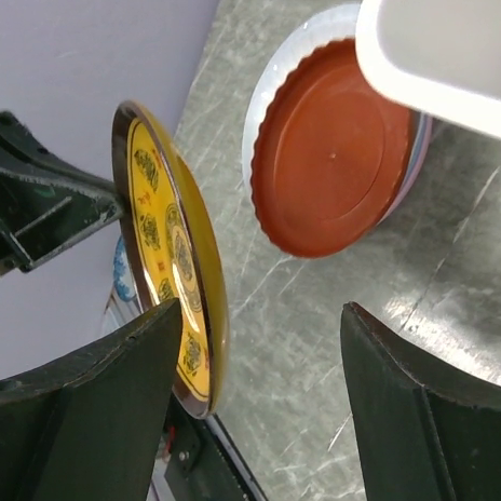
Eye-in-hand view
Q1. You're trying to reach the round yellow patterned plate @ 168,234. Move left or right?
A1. left

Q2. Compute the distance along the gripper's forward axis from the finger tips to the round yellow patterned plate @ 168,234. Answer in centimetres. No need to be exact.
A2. 8 cm

